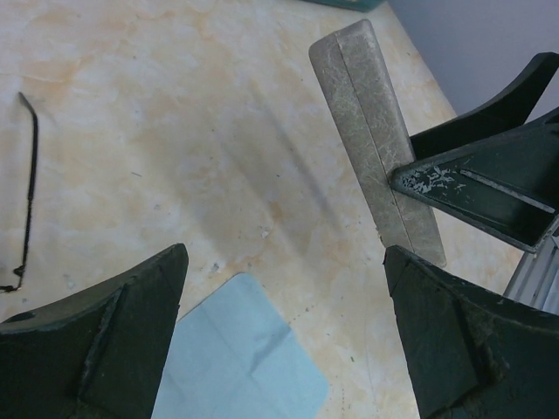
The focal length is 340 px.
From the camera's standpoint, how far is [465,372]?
8.3 cm

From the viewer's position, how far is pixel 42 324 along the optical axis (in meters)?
0.07

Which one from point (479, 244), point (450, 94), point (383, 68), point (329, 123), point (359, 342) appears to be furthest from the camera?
point (450, 94)

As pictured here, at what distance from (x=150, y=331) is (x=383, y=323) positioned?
292mm

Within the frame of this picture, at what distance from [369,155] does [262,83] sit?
216mm

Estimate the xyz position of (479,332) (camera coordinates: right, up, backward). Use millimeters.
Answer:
(44, -28, -76)

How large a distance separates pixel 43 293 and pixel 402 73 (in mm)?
529

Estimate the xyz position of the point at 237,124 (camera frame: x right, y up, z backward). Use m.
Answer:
(-0.045, 0.083, -0.332)

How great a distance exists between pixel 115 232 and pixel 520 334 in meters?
0.25

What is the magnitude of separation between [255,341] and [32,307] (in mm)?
155

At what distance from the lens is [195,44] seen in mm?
334

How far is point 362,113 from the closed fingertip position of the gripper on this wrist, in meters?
0.09

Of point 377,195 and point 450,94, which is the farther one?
point 450,94

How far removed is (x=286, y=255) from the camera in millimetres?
316

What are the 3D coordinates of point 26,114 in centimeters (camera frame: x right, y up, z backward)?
(-18.2, 6.8, -23.9)

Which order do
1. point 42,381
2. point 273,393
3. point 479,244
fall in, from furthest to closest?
point 479,244 → point 273,393 → point 42,381

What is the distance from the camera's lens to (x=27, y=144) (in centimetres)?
23.3

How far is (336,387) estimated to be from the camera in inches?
11.87

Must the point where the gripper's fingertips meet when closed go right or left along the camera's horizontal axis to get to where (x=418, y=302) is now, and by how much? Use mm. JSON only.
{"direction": "right", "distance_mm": 43}

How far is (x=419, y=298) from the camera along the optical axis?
0.11 metres

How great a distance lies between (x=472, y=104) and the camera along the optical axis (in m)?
0.59

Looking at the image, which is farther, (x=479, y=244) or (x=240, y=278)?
(x=479, y=244)

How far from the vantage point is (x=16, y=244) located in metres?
0.21

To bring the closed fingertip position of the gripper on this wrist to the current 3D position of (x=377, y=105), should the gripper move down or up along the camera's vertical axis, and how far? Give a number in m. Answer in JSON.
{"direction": "up", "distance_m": 0.074}

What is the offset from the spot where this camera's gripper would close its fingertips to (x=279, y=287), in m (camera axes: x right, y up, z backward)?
(-0.005, -0.049, -0.153)

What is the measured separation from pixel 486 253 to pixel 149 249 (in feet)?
1.52

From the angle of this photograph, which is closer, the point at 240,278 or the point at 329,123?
the point at 240,278
